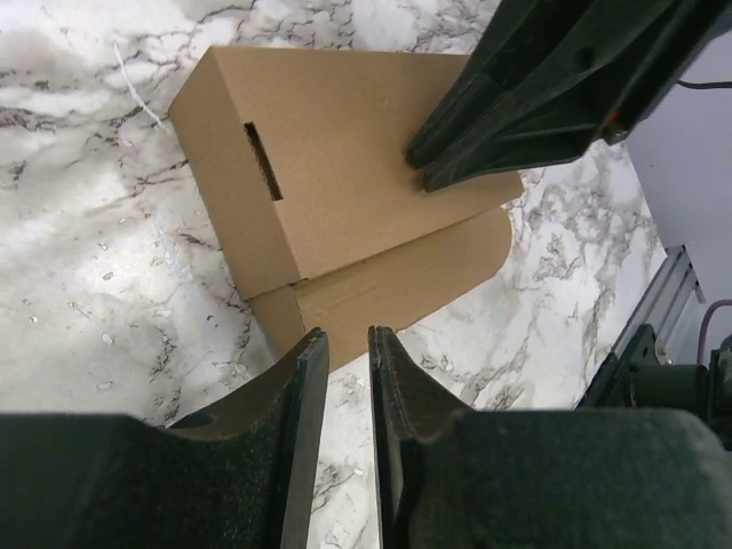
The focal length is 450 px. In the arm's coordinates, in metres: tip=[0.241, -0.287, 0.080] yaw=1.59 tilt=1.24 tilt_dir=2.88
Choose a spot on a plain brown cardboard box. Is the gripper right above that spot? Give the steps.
Plain brown cardboard box: pixel (334, 117)
Spot straight below the gripper: (254, 354)
Gap right in the image ≈ 0.006 m
Gap up in the image ≈ 0.096 m
Image right, in the arm's axes = (cos(yaw), sin(yaw)) = (cos(1.59), sin(1.59)) = (-0.019, 1.000)
Image up, in the arm's axes = (-sin(yaw), cos(yaw)) = (-1.000, -0.019)
Move = gap right × image right + gap up × image up = 0.006 × (-0.019, 1.000) + 0.096 × (-1.000, -0.019) = (-0.096, 0.004) m
Goal = tip + move = (0.241, -0.287) + (-0.096, 0.004) = (0.145, -0.283) m
Distance to move = √((-0.096)² + 0.004²) = 0.096 m
Lined up (within 0.02 m)? 0.096 ≥ 0.02, so no
